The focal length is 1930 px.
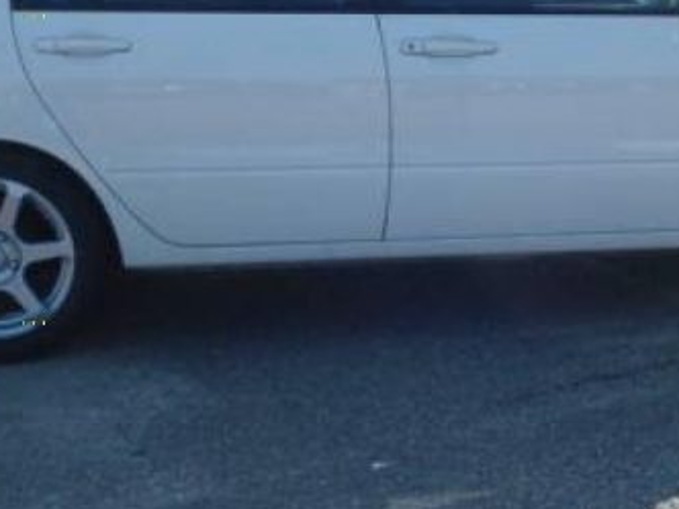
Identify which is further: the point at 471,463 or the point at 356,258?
the point at 356,258

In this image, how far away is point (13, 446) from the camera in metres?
5.45

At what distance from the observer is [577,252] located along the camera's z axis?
6140 millimetres

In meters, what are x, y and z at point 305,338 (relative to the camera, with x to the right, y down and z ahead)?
(-0.11, 0.28, 6.36)

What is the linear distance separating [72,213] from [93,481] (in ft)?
3.96

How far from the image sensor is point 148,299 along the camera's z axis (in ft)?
22.6

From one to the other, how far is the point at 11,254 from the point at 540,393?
1.74 metres

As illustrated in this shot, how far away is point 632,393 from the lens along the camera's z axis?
5638mm

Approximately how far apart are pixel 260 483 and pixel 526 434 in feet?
2.54

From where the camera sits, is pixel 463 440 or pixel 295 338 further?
pixel 295 338

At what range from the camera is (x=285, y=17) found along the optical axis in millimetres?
6018

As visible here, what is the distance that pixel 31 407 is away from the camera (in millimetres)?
5774

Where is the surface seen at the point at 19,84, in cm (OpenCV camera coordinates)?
(-98, -52, 597)

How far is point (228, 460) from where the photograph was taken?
207 inches

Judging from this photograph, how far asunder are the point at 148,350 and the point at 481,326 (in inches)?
43.2

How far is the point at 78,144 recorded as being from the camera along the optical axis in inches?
237

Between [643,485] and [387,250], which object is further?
[387,250]

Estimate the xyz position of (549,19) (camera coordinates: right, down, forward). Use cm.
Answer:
(66, -74, 602)

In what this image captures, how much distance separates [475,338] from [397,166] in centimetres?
65

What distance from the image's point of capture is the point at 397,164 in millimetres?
6014

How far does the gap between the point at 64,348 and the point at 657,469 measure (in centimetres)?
211
